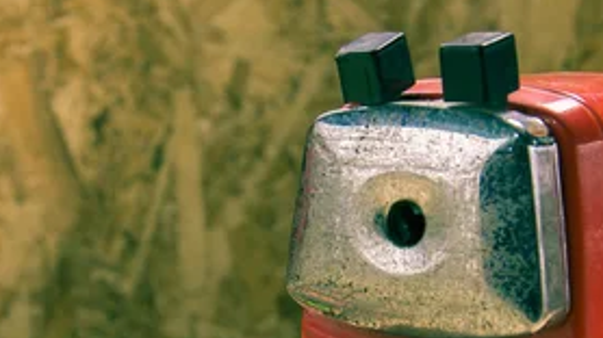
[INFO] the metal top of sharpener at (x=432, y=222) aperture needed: 5 centimeters.
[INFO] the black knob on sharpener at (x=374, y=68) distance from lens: 50 centimeters.
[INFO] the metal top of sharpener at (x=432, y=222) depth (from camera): 49 centimeters.
